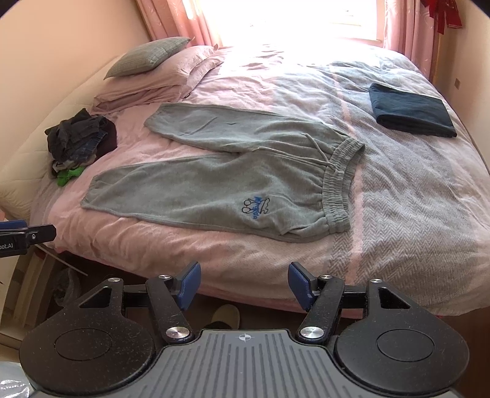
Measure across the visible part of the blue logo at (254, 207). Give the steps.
Physical span ≈ 5.6 cm
Edge pixels: (244, 206), (268, 209)
Apparent span = sqrt((268 - 244)^2 + (209 - 206)^2) = 24 px
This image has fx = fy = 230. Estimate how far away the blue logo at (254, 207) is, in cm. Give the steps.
Depth = focal length * physical span / apparent span = 230 * 5.6 / 24 = 53.7 cm
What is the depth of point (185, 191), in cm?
59.4
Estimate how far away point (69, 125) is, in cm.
78.4
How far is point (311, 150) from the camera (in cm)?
55.5
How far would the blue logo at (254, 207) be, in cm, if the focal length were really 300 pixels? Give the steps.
Depth = focal length * physical span / apparent span = 300 * 5.6 / 24 = 70.0 cm
